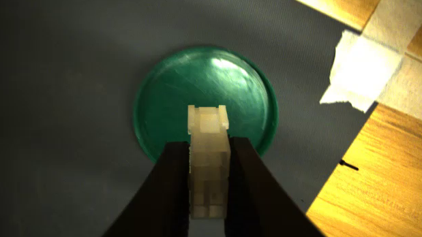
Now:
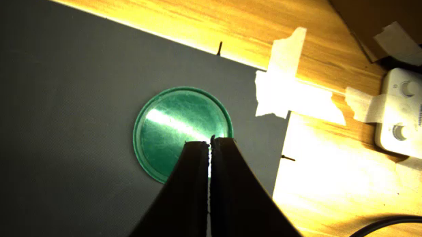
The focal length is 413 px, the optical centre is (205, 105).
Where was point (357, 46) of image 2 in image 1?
out of view
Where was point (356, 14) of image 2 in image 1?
out of view
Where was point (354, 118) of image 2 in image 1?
out of view
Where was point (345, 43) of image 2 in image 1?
out of view
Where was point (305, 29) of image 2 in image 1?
out of view
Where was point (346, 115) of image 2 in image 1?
out of view
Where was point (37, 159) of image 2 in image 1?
[76, 153]
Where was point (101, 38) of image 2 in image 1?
[162, 12]
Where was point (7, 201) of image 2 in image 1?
[41, 195]
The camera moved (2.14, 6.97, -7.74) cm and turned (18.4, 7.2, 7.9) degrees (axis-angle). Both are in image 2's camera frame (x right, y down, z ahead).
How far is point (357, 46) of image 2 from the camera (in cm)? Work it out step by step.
Match in image 1: out of view, so can't triangulate
Estimated depth ~ 30.7 cm
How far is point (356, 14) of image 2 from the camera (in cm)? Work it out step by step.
Match in image 1: out of view, so can't triangulate
Estimated depth ~ 29.4 cm
